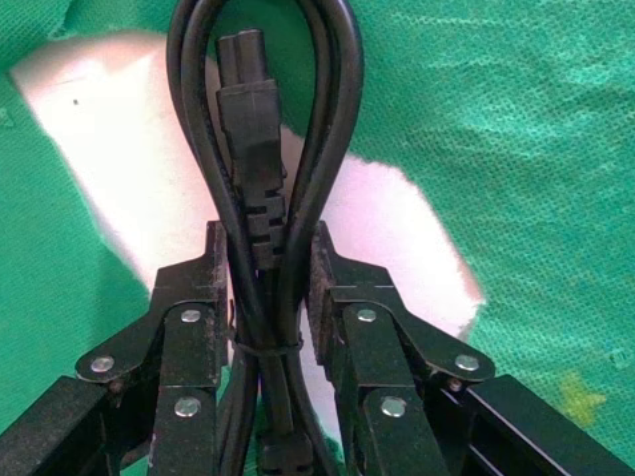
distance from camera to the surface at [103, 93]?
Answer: About 7 inches
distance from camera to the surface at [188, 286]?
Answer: About 5 inches
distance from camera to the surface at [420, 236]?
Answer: About 7 inches
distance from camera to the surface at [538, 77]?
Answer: About 6 inches
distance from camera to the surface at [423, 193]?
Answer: About 7 inches
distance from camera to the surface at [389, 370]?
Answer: About 4 inches
